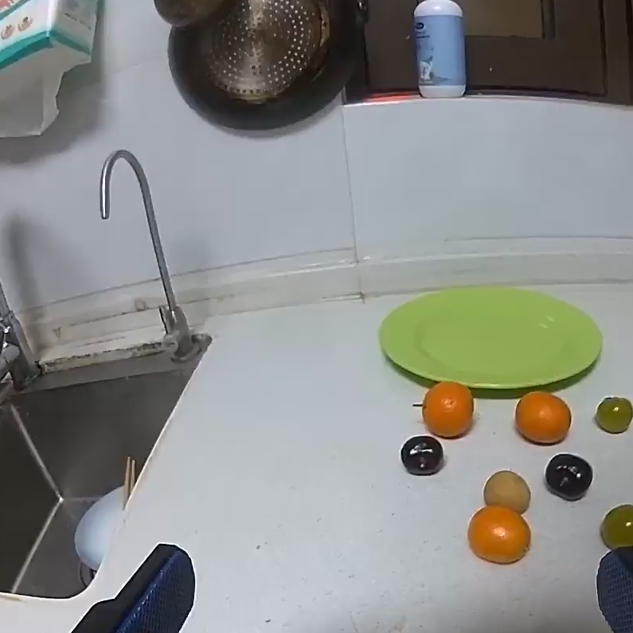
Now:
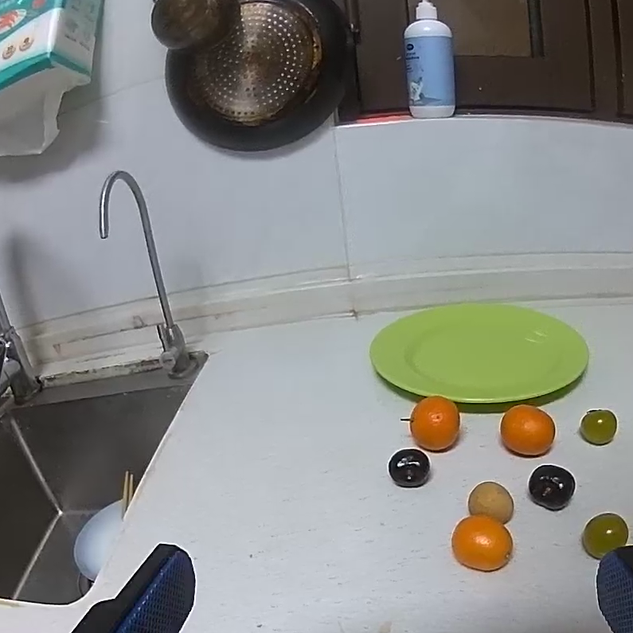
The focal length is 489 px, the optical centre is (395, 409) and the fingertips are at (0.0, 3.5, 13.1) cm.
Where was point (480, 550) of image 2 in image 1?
[496, 542]
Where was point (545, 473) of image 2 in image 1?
[562, 462]
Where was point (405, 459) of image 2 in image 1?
[418, 446]
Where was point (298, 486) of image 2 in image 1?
[305, 475]
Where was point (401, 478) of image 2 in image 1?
[414, 466]
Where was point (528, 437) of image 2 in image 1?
[543, 424]
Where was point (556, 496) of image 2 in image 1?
[573, 486]
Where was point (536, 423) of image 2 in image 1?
[551, 410]
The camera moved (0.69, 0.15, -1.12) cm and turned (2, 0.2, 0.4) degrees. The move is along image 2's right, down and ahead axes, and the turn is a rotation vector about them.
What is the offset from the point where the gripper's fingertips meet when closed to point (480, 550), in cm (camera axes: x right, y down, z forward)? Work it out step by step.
Match in image 1: (496, 542)
Lens distortion: too large to triangulate
Estimated depth: about 25.9 cm
Right of the camera: about 4.7 cm
Down from the camera: about 7.8 cm
Offset = (right, down, depth) - fingertips = (4.7, 7.8, 25.9) - (0.0, 3.5, 13.1) = (4.7, 4.3, 12.8) cm
Between the fingers? no
